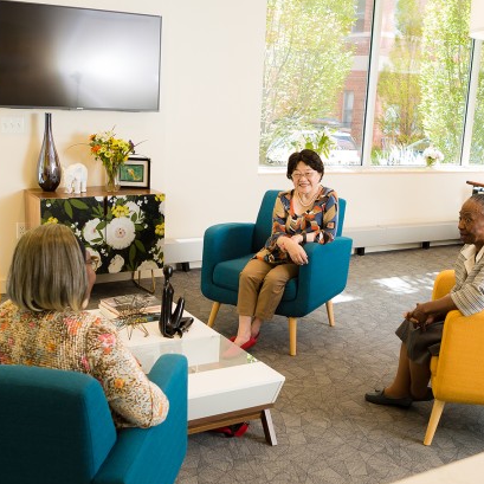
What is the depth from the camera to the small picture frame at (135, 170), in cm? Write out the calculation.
Edges: (117, 172), (150, 172)
Physical size across the view ≈ 23.8 cm
Size in pixels = 150 - 117 = 33 px
Focal length ≈ 710 px
Depth = focal length × physical size / size in pixels = 710 × 23.8 / 33 = 512.1 cm
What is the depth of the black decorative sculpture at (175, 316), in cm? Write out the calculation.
Edges: (171, 267), (166, 337)
Physical size across the view ≈ 32.2 cm
Size in pixels = √((171 - 166)² + (337 - 267)²) = 70 px
Depth = focal length × physical size / size in pixels = 710 × 32.2 / 70 = 326.6 cm
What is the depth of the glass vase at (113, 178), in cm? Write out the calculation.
Edges: (114, 165), (112, 191)
Physical size across the view ≈ 18.9 cm
Size in pixels = √((114 - 112)² + (191 - 165)²) = 26 px
Depth = focal length × physical size / size in pixels = 710 × 18.9 / 26 = 516.1 cm
